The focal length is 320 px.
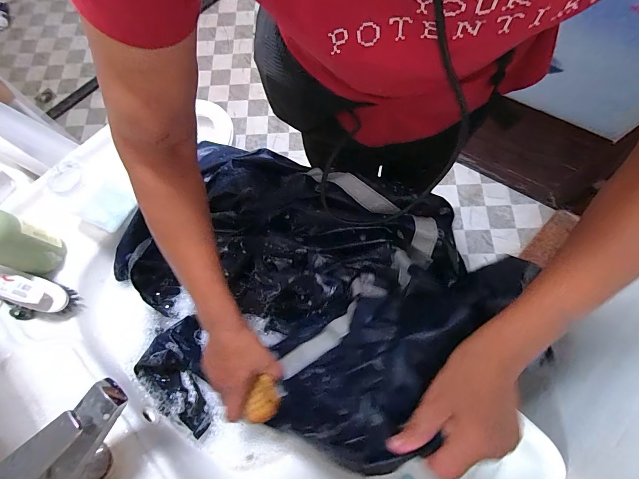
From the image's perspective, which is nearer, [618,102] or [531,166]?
[618,102]

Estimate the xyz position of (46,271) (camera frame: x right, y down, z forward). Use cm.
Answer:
(-43.1, 5.1, 48.9)

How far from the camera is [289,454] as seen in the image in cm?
48.7

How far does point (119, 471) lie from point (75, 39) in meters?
2.455

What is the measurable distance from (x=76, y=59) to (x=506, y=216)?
244.1cm

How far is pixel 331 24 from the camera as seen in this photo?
0.230m

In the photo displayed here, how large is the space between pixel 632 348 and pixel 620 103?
2.710 feet

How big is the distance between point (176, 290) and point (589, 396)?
0.633 m

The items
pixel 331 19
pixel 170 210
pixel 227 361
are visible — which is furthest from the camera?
pixel 227 361

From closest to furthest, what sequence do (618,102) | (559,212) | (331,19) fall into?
(331,19), (618,102), (559,212)

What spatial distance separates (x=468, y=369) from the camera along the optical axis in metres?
0.273

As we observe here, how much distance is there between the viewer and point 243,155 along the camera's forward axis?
1.610ft

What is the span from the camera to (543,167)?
153.5 cm

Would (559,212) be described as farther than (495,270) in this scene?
Yes

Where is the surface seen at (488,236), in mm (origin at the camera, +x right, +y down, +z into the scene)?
(713, -11, 1364)

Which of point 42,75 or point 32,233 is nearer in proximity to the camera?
point 32,233

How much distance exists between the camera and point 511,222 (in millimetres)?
1360

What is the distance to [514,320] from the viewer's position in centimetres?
27.3

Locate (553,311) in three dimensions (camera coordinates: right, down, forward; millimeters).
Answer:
(188, 59, 259)

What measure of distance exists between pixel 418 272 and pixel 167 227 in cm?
29.3

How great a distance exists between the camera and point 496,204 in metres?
1.397

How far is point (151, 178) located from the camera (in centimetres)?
31.2

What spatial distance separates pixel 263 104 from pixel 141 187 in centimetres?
147.4
